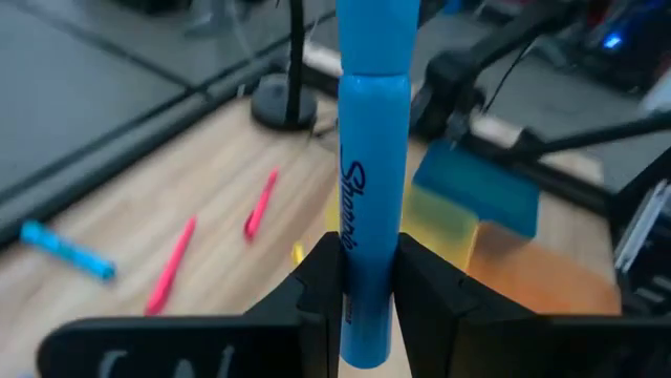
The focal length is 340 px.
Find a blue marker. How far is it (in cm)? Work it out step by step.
Location: (36, 235)
Endpoints: (22, 228), (115, 273)
Apparent size = √((115 - 22)² + (273 - 228)²) = 103 px
True size ≈ 12.3 cm
Distance = focal length × true size / apparent size = 340 × 12.3 / 103 = 40.6 cm
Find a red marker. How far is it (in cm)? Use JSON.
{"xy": [161, 292], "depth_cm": 38.0}
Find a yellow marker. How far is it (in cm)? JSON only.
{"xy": [299, 247], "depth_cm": 45.2}
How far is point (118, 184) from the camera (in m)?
0.478
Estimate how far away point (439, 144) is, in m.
0.565
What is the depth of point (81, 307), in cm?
36.1
